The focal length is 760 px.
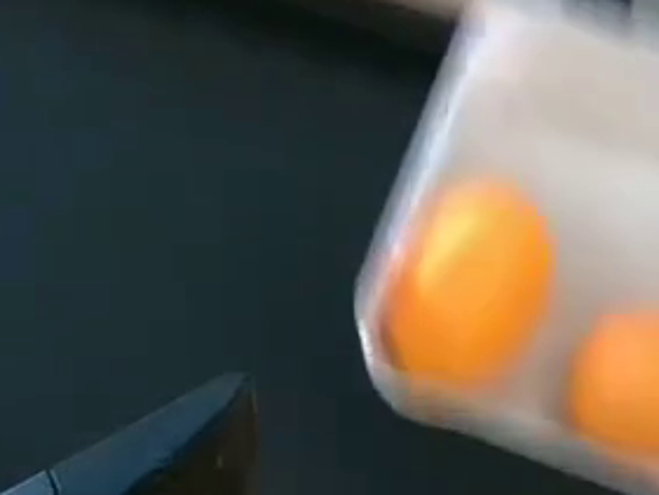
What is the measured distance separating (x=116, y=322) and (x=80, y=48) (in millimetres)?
119

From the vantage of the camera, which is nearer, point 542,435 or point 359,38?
point 542,435

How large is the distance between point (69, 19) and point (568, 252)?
0.234 meters

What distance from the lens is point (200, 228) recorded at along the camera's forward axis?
33.0 centimetres

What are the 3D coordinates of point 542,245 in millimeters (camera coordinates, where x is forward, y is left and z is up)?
(272, -78, 1)

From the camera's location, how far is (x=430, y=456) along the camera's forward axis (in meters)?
0.308

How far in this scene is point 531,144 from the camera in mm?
314

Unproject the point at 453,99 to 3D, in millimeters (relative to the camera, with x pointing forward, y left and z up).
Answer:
(262, -43, 51)

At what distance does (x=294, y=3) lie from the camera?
33.8cm

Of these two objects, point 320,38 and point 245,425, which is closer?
point 245,425

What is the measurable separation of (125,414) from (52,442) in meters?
0.029

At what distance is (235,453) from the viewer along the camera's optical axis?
3.88 inches

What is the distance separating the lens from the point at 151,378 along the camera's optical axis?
319 millimetres

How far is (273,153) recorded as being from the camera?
0.335m

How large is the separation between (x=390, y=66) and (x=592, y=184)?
0.332 feet

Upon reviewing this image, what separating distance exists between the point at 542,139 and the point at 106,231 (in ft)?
0.604

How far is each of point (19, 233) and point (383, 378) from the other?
0.543ft

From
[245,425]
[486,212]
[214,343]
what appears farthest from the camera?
[214,343]

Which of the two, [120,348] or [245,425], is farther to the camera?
[120,348]

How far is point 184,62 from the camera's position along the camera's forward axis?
0.344 metres

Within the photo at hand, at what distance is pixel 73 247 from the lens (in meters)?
0.332

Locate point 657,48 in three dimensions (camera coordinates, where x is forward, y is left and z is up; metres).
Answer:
(0.250, -0.112, 0.068)

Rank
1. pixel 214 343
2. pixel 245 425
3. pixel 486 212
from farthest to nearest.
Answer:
pixel 214 343
pixel 486 212
pixel 245 425
